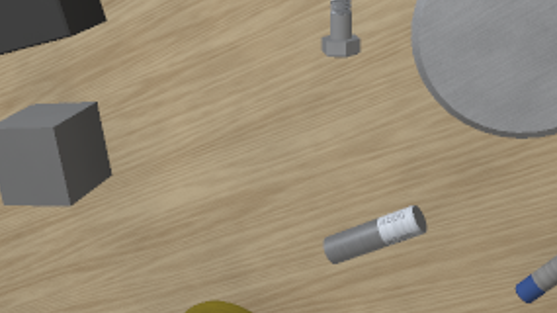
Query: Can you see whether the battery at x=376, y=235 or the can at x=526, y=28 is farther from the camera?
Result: the battery
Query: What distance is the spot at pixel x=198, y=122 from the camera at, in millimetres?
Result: 442mm
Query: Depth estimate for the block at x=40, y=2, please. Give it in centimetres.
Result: 40.4cm
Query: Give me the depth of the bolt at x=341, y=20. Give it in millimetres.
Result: 385mm
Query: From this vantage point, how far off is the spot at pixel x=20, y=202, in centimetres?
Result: 44.5cm
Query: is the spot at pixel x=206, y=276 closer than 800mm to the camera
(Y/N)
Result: Y
